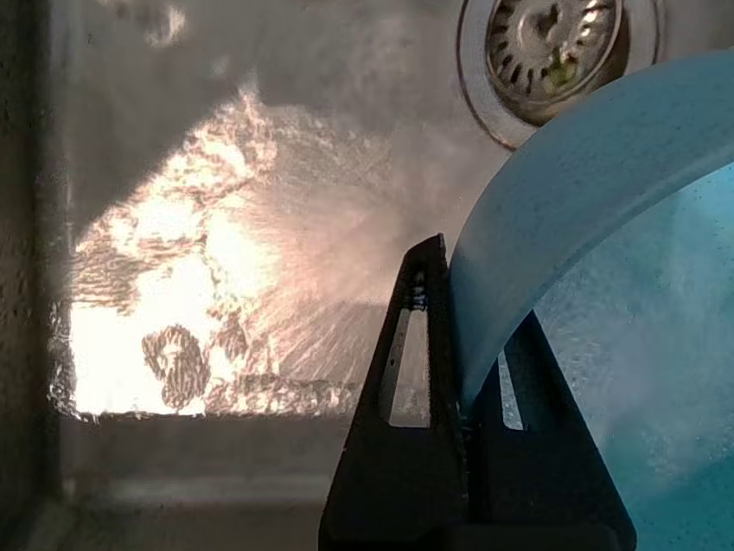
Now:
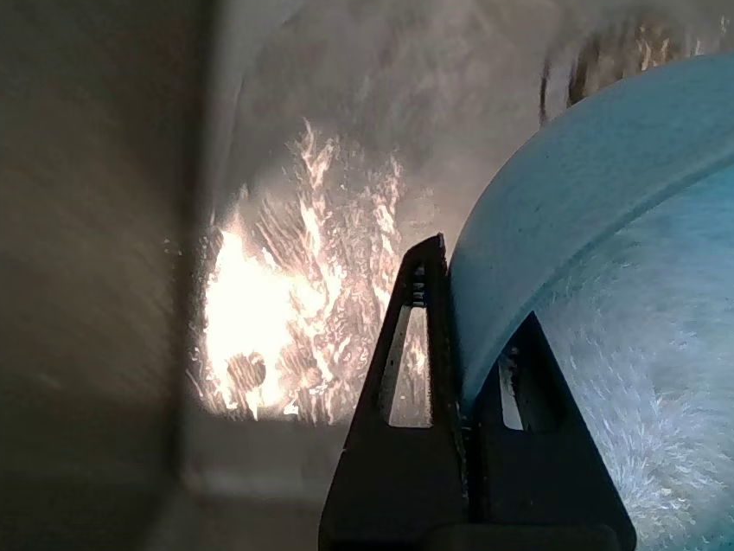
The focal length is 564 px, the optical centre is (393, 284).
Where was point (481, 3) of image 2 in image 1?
out of view
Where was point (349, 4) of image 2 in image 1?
out of view
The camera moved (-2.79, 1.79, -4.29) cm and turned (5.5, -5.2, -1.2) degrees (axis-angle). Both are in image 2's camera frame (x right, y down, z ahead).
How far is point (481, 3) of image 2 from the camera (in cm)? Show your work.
In image 1: out of view, so can't triangulate
Depth ≈ 28.1 cm
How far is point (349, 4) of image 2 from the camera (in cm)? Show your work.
In image 1: out of view, so can't triangulate
Depth ≈ 27.0 cm
